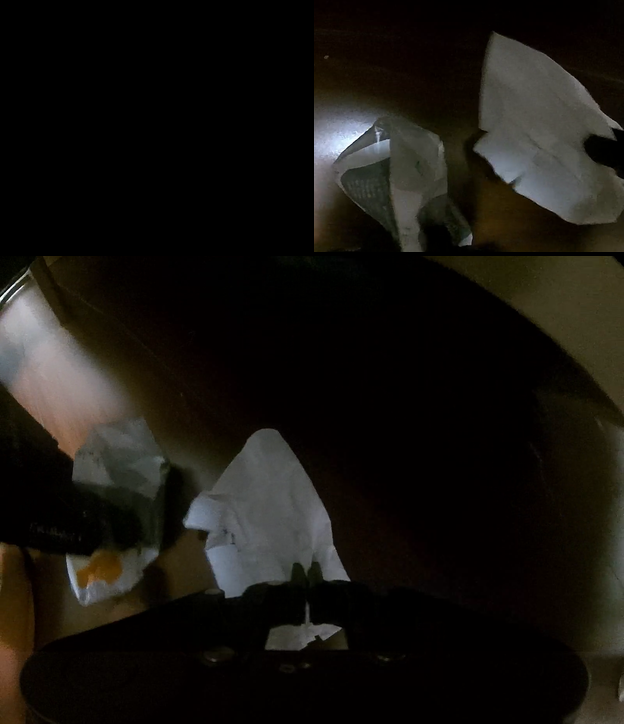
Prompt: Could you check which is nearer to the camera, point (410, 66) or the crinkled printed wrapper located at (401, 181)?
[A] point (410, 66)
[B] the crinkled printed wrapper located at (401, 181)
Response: B

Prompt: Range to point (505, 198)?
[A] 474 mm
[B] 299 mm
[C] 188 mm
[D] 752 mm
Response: C

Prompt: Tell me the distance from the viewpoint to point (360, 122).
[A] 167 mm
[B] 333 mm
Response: A

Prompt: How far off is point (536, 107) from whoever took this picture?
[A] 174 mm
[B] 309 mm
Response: A

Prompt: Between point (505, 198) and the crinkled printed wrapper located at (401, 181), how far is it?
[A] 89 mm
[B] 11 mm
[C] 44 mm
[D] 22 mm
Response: A

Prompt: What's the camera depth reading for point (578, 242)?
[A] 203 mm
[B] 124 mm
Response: A

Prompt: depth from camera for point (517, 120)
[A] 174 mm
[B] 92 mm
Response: A

